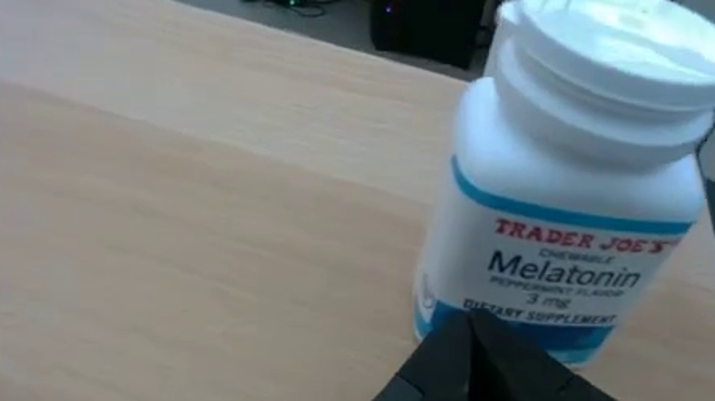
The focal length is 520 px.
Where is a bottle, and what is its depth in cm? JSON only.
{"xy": [569, 206], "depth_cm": 10.0}
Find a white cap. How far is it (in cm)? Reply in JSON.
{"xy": [624, 42], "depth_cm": 8.9}
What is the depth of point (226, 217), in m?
0.15
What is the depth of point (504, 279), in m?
0.12
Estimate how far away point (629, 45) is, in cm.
8.8
